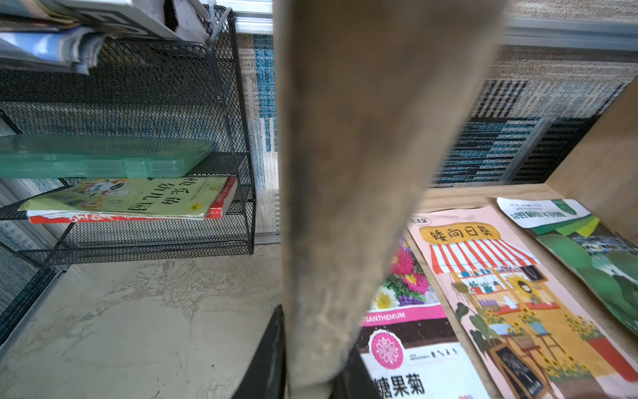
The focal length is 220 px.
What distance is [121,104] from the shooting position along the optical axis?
1.078 feet

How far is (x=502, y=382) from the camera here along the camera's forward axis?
0.474 feet

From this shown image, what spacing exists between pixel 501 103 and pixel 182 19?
500 mm

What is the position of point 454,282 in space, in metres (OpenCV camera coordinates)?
(0.128, 0.072, 0.195)

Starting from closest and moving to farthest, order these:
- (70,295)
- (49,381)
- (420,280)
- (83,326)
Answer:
(420,280) < (49,381) < (83,326) < (70,295)

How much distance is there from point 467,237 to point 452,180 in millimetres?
332

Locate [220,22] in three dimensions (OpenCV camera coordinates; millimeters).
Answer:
(-91, -167, 233)

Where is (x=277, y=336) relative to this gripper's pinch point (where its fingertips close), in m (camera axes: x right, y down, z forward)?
(-0.009, -0.010, -0.028)

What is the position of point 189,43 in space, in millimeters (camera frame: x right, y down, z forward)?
(-101, -120, 190)

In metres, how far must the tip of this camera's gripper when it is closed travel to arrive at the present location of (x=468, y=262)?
0.191

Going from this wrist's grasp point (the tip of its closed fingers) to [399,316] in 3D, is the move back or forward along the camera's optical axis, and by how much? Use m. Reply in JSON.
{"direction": "forward", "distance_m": 0.077}

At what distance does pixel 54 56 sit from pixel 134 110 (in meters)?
0.270

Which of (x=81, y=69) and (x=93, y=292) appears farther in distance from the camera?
(x=93, y=292)

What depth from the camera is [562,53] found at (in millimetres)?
354

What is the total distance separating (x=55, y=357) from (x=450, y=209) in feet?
1.899

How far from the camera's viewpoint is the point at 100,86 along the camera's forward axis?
0.312 metres

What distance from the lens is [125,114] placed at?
0.337 meters

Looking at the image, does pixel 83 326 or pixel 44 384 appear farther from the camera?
pixel 83 326

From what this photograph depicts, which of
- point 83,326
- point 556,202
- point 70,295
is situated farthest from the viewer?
point 70,295

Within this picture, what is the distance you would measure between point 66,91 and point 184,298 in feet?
1.116

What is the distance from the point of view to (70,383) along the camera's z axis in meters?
0.303

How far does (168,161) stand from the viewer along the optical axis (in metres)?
0.223

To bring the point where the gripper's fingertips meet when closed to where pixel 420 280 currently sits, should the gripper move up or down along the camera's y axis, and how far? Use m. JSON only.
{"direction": "down", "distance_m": 0.021}

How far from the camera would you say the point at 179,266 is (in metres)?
0.440

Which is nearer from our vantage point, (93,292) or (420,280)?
(420,280)

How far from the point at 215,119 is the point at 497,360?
0.405 m

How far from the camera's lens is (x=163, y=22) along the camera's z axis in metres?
0.172
